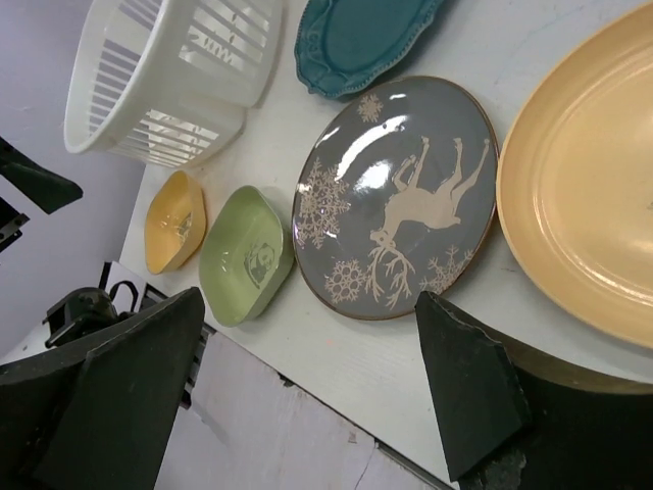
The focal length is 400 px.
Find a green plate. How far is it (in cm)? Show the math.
Location: (246, 257)
Edges: (210, 307), (274, 212)
Size in the image = √((274 - 210)² + (307 - 212)²) = 115 px
Actual size ≈ 13.4 cm
Distance from the camera = focal length · actual size / size in the image = 400 · 13.4 / 115 = 46.6 cm
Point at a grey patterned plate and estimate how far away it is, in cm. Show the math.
Location: (393, 208)
Edges: (338, 312), (452, 83)
Size in the image = √((452 - 338)² + (312 - 83)²) = 256 px
Actual size ≈ 20.8 cm
Distance from the camera = focal length · actual size / size in the image = 400 · 20.8 / 256 = 32.5 cm
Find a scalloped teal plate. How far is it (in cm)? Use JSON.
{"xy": [350, 40], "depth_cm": 43.1}
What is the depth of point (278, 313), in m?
0.439
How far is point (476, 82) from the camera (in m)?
0.322
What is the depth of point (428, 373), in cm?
13.4
